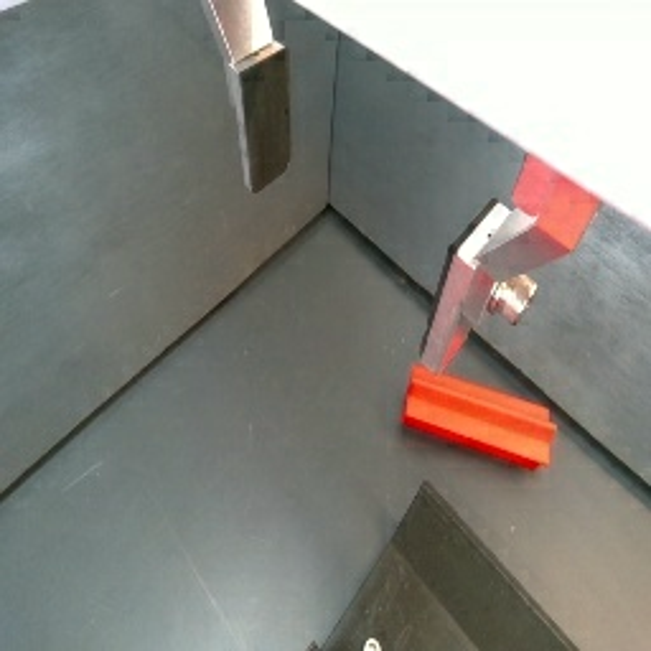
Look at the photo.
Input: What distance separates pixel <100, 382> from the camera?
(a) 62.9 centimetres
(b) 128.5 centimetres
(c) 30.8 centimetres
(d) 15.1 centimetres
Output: (c) 30.8 centimetres
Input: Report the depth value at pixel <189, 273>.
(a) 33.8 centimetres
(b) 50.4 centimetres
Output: (a) 33.8 centimetres
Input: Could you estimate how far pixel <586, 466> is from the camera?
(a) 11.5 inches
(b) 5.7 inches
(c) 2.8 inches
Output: (a) 11.5 inches
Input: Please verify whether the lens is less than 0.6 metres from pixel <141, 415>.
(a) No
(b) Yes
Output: (b) Yes
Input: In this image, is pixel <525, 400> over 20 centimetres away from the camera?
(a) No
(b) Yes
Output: (b) Yes
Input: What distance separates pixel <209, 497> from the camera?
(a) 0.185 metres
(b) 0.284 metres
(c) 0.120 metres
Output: (b) 0.284 metres
